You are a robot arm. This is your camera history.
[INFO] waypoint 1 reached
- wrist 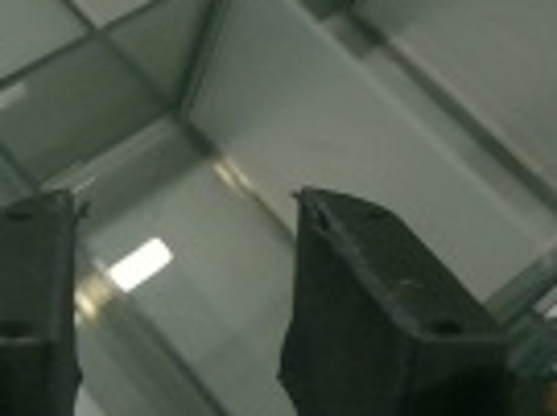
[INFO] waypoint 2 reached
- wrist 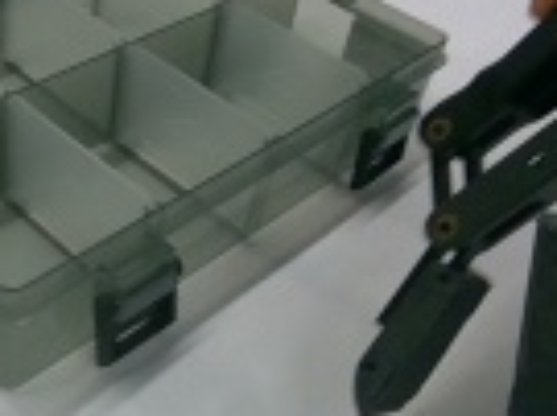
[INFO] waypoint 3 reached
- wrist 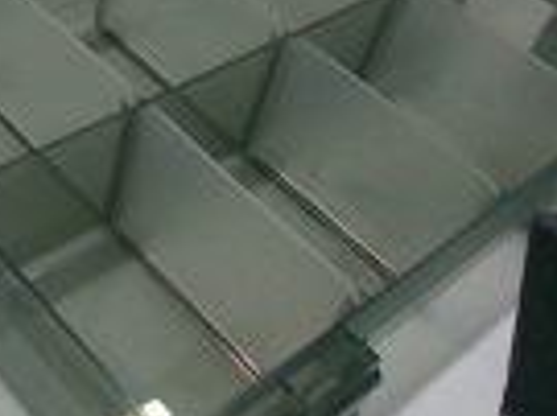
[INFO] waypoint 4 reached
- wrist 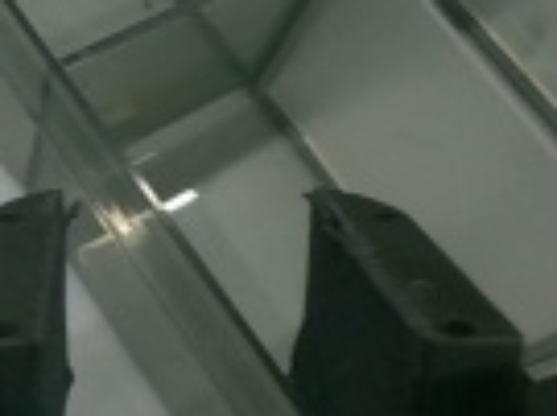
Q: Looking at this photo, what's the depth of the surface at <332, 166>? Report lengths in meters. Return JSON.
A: {"value_m": 0.155}
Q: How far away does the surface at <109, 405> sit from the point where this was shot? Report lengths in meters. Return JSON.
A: {"value_m": 0.129}
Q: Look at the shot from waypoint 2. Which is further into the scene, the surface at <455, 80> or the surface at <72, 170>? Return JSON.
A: {"value": "surface at <455, 80>"}
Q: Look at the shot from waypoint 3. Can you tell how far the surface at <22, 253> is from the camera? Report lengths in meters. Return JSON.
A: {"value_m": 0.195}
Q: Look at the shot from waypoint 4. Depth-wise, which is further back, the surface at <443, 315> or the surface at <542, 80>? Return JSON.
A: {"value": "surface at <542, 80>"}
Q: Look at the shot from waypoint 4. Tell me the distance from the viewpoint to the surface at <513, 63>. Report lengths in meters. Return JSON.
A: {"value_m": 0.182}
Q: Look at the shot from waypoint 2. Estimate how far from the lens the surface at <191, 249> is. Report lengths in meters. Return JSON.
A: {"value_m": 0.257}
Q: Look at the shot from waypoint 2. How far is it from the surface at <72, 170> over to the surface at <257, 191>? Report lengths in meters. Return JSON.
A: {"value_m": 0.056}
